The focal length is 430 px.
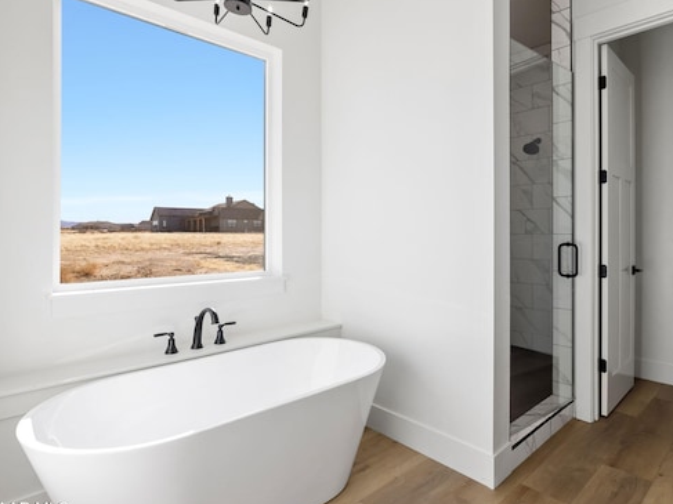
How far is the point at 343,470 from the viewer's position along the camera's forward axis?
2.03m

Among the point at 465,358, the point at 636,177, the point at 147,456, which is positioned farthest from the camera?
the point at 636,177

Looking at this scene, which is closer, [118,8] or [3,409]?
[3,409]

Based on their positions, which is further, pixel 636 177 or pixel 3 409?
pixel 636 177

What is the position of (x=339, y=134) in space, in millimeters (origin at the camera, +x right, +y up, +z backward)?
(27, 794, -2897)

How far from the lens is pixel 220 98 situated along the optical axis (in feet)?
9.11

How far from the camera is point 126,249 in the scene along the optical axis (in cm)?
245

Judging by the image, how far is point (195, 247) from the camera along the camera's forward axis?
8.80ft

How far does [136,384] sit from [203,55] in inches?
75.3

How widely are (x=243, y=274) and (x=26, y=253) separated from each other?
3.69 ft

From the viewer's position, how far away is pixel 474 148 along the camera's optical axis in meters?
2.08

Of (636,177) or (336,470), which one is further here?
(636,177)

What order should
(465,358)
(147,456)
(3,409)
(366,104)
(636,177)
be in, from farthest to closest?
(636,177) > (366,104) > (465,358) > (3,409) > (147,456)

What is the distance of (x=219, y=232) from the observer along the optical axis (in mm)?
2783

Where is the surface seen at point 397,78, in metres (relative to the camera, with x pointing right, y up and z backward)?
(0.36, 1.01, -2.46)

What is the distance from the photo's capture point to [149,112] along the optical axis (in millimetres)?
2508

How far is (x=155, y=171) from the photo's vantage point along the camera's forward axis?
8.33ft

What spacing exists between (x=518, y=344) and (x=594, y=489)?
1.75 meters

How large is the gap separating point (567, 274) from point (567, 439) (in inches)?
39.3

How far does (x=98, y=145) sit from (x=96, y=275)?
2.22 ft

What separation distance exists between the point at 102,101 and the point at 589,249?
2.93 metres

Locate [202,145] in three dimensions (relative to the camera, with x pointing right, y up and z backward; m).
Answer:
(-0.81, 0.66, -2.71)

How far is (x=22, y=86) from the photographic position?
2011 mm
